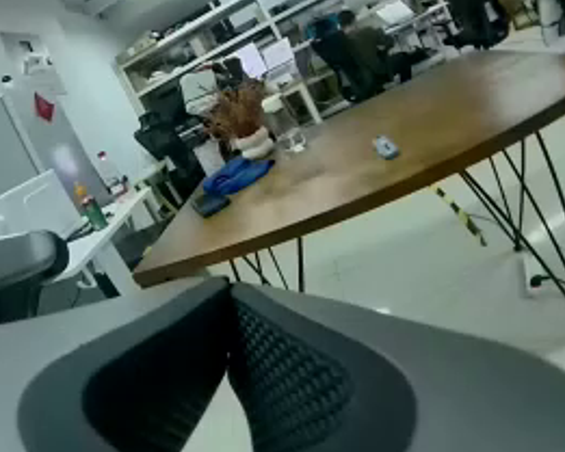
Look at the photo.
Of pixel x=172, y=165 and pixel x=360, y=193, which is a longer way from the camera?
pixel x=172, y=165
If you stretched a string from pixel x=323, y=178 straight to pixel x=195, y=74, how long would it be, in feet? Roughly is fine. Leave out the unit.
6
quick check: pixel x=490, y=258 or pixel x=323, y=178 closer to cam?
pixel x=323, y=178
Quick check: how far is pixel x=360, y=193 from pixel x=172, y=165, in feet? Roughly is fine. Leave out the unit.
9
Depth reading at pixel x=111, y=52, in feet? Roughly is fine. Leave out the unit.
11
I'd like the distance from the camera to pixel x=163, y=55. Measure in feet. Roughly is fine. Leave out the unit.
12
what depth is pixel x=195, y=74 at
Measure in feet. Roughly is fine. Leave out the unit.
7
